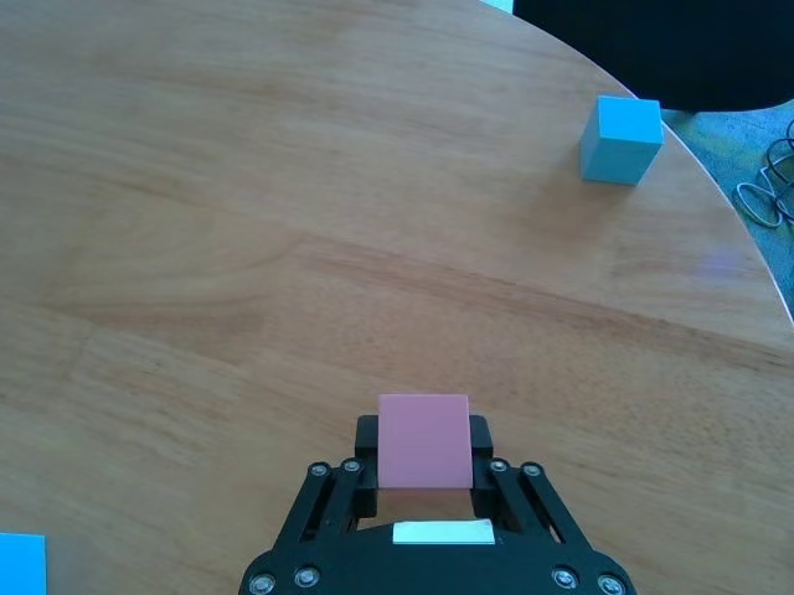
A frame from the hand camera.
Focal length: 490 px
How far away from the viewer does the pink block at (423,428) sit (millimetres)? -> 153 mm
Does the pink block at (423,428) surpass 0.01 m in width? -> Yes
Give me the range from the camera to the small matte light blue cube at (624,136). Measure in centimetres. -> 23.3 cm
